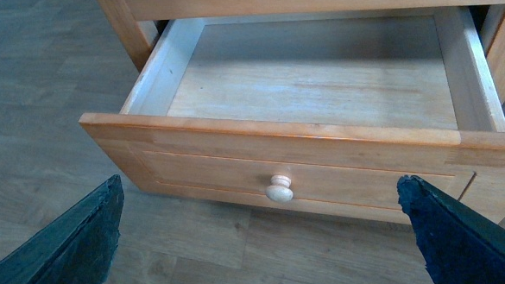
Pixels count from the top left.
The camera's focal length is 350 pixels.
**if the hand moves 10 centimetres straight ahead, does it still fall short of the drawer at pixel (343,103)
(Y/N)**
Y.

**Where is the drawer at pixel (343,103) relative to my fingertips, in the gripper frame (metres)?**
The fingertips will meet the drawer at pixel (343,103) after a gripper-frame move of 0.123 metres to the right, 0.126 metres down and 0.271 metres forward.

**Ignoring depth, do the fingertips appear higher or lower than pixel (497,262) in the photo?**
The fingertips are higher in the photo.

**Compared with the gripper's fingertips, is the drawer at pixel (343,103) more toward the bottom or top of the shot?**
The drawer at pixel (343,103) is closer to the top edge than the gripper's fingertips.

